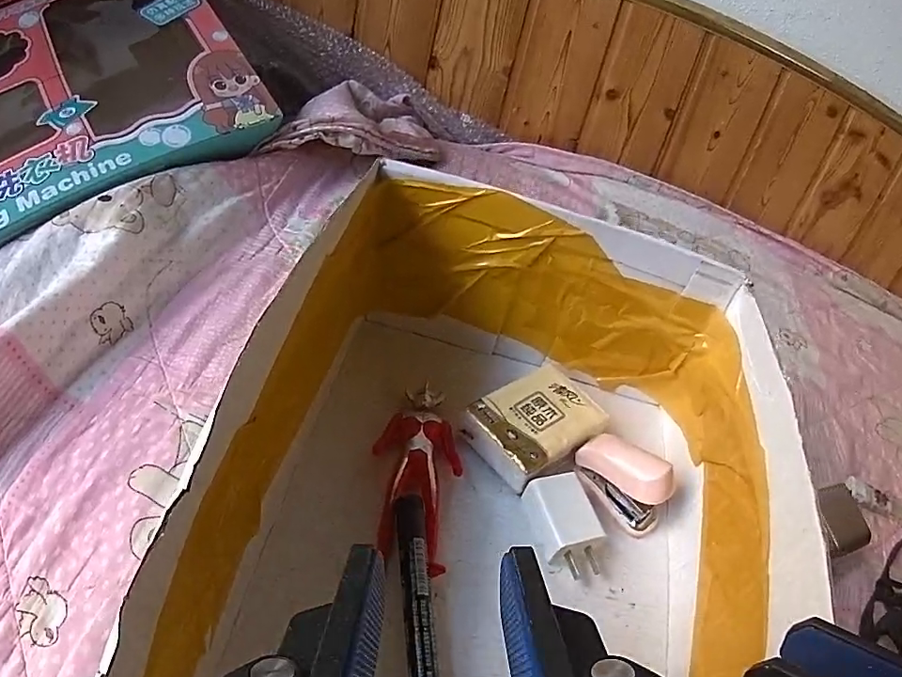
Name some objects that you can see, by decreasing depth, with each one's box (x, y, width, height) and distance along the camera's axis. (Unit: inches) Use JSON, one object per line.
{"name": "yellow tissue pack", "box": [460, 363, 149, 130], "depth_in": 12.6}
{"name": "red toy figure", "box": [373, 385, 90, 191], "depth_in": 12.4}
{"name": "pink stapler", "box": [575, 434, 100, 102], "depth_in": 11.7}
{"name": "white power adapter", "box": [521, 473, 84, 107], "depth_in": 11.3}

